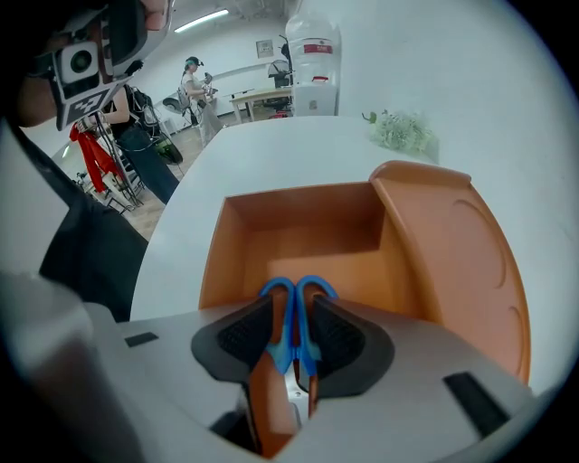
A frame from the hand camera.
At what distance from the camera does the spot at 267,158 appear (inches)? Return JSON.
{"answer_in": 9.0}
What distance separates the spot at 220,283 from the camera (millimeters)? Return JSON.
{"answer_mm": 88}
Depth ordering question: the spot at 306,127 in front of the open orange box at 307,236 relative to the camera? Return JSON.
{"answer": false}
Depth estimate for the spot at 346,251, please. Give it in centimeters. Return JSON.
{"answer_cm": 12.7}
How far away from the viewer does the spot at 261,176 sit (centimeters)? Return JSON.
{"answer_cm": 20.1}
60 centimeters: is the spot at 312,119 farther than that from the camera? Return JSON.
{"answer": false}
